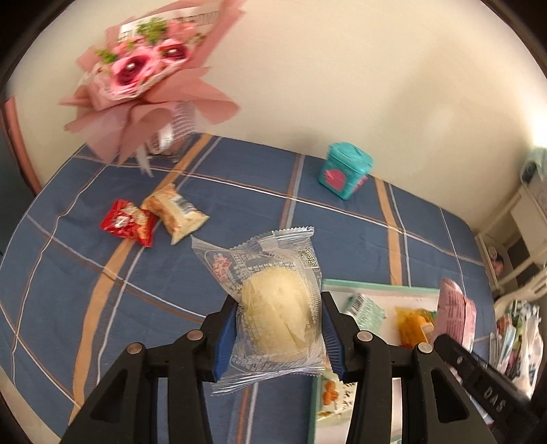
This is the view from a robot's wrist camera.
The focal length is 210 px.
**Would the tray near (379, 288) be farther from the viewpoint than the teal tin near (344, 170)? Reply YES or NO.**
NO

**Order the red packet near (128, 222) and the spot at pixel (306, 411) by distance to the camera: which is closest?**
spot at pixel (306, 411)

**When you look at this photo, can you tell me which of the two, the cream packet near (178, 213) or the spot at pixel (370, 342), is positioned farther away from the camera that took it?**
cream packet near (178, 213)

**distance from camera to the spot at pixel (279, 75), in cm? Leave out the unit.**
32.5

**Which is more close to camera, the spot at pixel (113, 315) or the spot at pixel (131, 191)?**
spot at pixel (113, 315)

